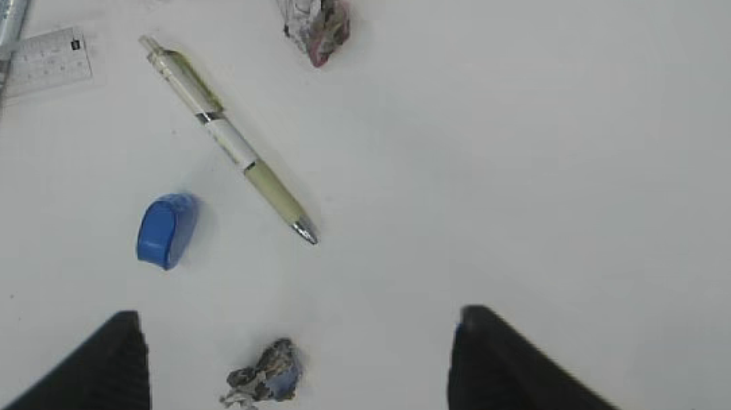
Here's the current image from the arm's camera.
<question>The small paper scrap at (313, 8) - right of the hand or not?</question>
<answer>Yes</answer>
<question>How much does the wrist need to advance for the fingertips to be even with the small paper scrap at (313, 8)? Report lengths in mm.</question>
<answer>261 mm</answer>
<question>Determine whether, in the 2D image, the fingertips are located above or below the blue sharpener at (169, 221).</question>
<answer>Below</answer>
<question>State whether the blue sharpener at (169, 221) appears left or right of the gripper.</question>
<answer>Left</answer>
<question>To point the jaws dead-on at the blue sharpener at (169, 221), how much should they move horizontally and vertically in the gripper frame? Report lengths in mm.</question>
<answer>61 mm to the left / 82 mm down</answer>
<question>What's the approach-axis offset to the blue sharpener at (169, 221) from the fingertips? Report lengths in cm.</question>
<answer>20.3 cm</answer>
